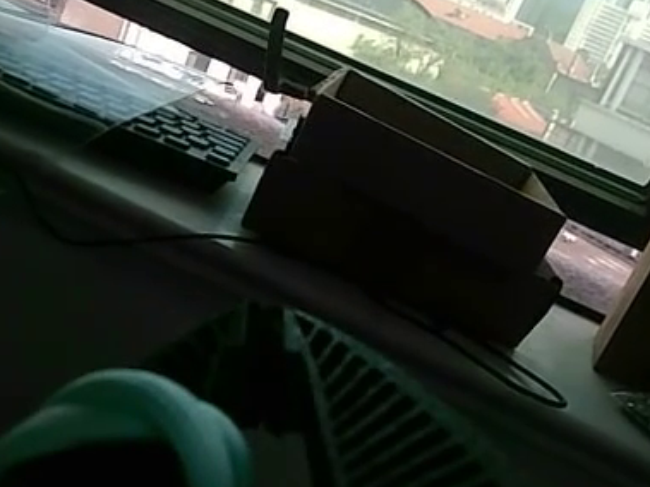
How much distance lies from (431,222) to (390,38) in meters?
0.506

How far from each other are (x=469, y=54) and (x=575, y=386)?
1.697 ft

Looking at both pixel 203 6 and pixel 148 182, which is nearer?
pixel 148 182

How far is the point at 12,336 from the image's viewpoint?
469 mm

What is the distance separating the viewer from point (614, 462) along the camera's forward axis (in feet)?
1.491

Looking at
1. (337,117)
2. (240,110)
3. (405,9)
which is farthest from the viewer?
(405,9)

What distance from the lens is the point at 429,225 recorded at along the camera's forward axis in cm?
47.0

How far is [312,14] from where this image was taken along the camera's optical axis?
0.920 m

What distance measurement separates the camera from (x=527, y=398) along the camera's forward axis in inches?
17.90

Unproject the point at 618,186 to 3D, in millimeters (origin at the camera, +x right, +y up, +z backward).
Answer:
(363, 71, -951)

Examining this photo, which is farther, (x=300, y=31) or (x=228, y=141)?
(x=300, y=31)

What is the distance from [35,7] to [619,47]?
62.1 centimetres

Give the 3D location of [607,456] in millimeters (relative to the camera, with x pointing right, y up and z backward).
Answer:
(164, -124, -454)

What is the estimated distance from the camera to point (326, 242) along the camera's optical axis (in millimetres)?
473

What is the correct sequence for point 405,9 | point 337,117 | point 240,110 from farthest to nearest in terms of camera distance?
point 405,9 → point 240,110 → point 337,117

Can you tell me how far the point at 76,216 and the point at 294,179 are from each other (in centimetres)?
12.8

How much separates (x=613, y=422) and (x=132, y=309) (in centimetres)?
30.0

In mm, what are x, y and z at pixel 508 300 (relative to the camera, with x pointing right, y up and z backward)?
(116, -36, -490)

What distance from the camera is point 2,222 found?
0.454m

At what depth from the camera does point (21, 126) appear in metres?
0.471

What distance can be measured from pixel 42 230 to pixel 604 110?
692 millimetres

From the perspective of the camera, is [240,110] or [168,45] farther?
[168,45]

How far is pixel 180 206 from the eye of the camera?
0.464 m
